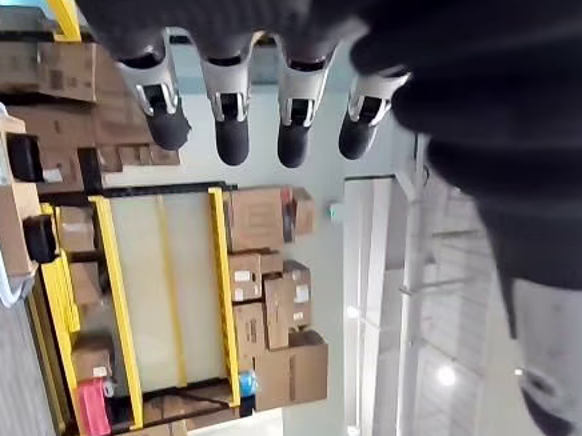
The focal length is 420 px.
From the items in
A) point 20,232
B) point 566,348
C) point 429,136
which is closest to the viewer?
point 429,136

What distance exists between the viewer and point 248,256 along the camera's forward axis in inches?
108.41

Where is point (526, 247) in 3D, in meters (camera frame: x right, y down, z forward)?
(0.045, 0.006, 0.083)

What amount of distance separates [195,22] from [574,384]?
4.59 inches

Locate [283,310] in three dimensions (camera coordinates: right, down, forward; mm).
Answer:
(-50, 650, 2891)

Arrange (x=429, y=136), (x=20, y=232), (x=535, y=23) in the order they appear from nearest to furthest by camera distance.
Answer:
(x=535, y=23) < (x=429, y=136) < (x=20, y=232)

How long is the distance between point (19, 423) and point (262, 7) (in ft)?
8.20

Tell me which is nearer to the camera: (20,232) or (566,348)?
(566,348)

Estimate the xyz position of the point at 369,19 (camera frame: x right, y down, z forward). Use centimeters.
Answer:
(1.1, -2.7, 6.3)

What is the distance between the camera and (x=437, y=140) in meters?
0.08

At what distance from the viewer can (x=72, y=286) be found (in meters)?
2.35

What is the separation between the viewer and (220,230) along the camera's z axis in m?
2.67

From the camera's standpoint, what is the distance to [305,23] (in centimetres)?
6.8

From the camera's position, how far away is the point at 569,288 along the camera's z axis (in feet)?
0.28

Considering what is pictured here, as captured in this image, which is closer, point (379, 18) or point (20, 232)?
point (379, 18)

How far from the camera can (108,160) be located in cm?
242.0

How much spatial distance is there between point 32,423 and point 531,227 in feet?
8.90

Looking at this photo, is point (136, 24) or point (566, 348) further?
point (566, 348)

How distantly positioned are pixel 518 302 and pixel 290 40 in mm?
74

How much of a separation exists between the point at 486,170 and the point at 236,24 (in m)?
0.05

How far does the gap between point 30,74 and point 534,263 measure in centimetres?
231.0

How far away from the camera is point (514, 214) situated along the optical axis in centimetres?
7.8

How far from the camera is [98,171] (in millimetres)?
2385
